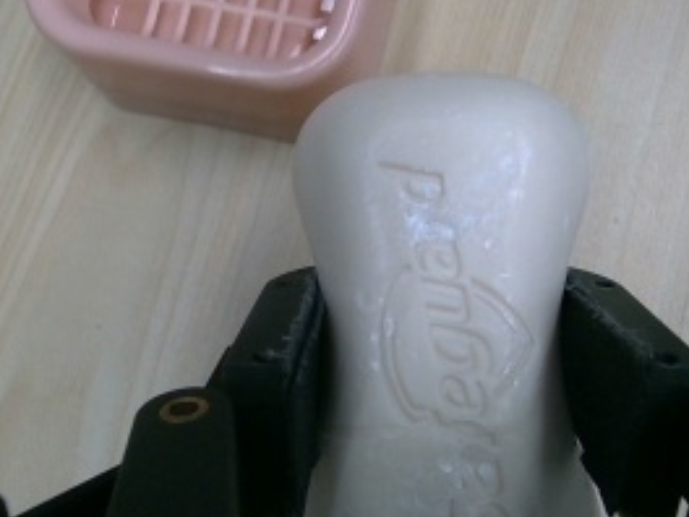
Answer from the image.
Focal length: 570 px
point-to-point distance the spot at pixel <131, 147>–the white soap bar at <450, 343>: 131 millimetres
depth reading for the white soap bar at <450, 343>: 73 millimetres
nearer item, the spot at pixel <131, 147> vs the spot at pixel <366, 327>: the spot at pixel <366, 327>
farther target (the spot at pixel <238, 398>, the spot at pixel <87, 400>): the spot at pixel <87, 400>
